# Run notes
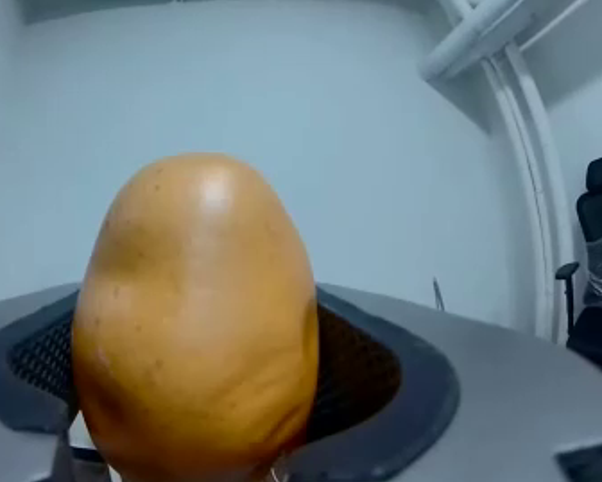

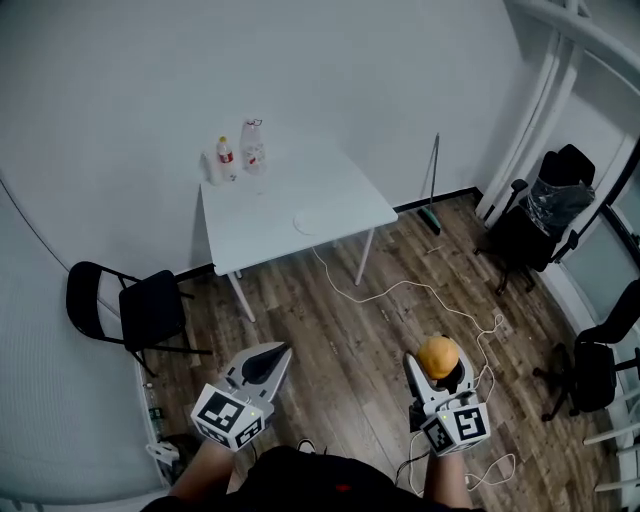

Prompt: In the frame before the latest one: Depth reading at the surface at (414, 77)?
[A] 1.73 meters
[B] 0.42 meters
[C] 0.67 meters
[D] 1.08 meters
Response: A

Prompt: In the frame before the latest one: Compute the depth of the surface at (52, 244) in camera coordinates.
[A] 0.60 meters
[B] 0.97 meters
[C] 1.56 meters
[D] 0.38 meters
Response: B

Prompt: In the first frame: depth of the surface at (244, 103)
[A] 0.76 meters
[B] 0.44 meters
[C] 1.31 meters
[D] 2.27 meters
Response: C

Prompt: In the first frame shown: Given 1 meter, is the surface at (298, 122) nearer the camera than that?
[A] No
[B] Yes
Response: A

